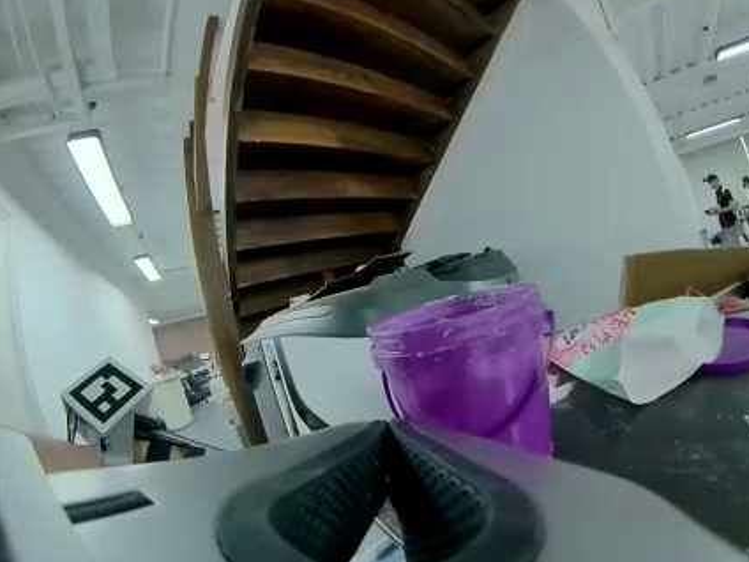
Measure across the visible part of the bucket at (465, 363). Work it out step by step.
Actual span ≈ 13.8 cm
Edge pixels: (378, 367), (546, 370)
Span in the image = √((546 − 378)² + (370 − 367)²) = 168 px
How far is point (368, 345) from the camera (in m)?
0.528
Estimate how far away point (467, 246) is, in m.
1.633
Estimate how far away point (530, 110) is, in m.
1.159
